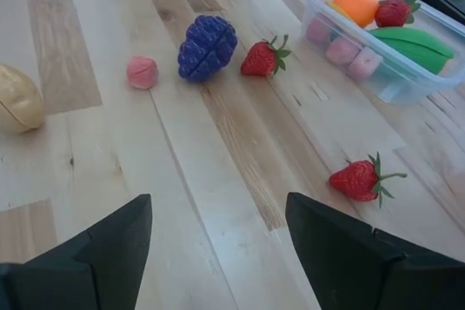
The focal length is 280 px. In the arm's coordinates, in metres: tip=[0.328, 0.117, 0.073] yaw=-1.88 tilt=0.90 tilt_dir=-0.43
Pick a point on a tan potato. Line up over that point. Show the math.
Tan potato: pixel (5, 95)
Going straight down, the gripper lands at: (187, 253)
Error right in the picture ~ -0.132 m
Error up in the picture ~ 0.093 m
Picture right, in the arm's axes = (cos(yaw), sin(yaw)) = (cos(-1.88), sin(-1.88)) = (-0.304, -0.953)
Picture up, in the arm's axes = (-sin(yaw), cos(yaw)) = (0.953, -0.304)
Move = error right * picture right + error up * picture up = -0.132 * (-0.304, -0.953) + 0.093 * (0.953, -0.304) = (0.129, 0.098) m
Target = tip + move = (0.328, 0.117) + (0.129, 0.098) = (0.457, 0.215) m
Length of the move = sqrt(0.129**2 + 0.098**2) = 0.162 m
Lined up before moving (within 0.02 m)? 0.162 >= 0.02, so no
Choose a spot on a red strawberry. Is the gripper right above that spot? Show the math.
Red strawberry: pixel (395, 9)
Going straight down, the gripper lands at: (187, 253)
Error right in the picture ~ 0.212 m
Error up in the picture ~ 0.243 m
Picture right, in the arm's axes = (cos(yaw), sin(yaw)) = (cos(-1.88), sin(-1.88)) = (-0.304, -0.953)
Picture up, in the arm's axes = (-sin(yaw), cos(yaw)) = (0.953, -0.304)
Move = error right * picture right + error up * picture up = 0.212 * (-0.304, -0.953) + 0.243 * (0.953, -0.304) = (0.167, -0.276) m
Target = tip + move = (0.328, 0.117) + (0.167, -0.276) = (0.495, -0.159) m
Length of the move = sqrt(0.167**2 + (-0.276)**2) = 0.323 m
Lined up (within 0.02 m)? 0.323 >= 0.02, so no
